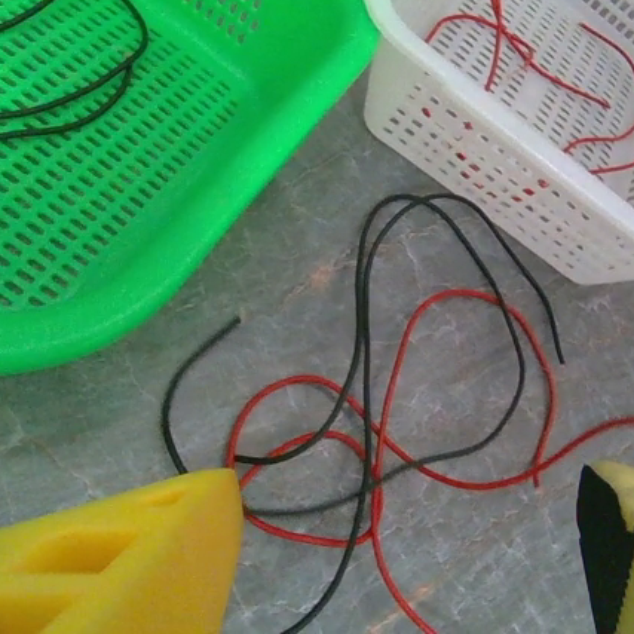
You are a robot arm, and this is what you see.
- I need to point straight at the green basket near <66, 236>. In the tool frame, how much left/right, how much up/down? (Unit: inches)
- 6 in to the left, 1 in down
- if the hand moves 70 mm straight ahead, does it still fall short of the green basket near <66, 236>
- Yes
